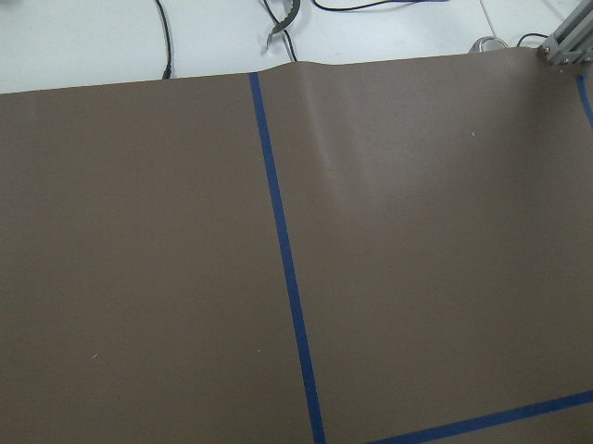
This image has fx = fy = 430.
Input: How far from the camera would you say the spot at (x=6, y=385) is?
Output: 36.4 cm
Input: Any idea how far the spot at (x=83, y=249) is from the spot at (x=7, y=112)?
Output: 17.4 cm
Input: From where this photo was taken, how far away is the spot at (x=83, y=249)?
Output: 40.7 cm
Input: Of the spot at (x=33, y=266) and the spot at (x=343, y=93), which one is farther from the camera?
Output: the spot at (x=343, y=93)
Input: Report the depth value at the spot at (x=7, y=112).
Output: 44.3 cm
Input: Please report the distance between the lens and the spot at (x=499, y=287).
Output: 43.9 cm
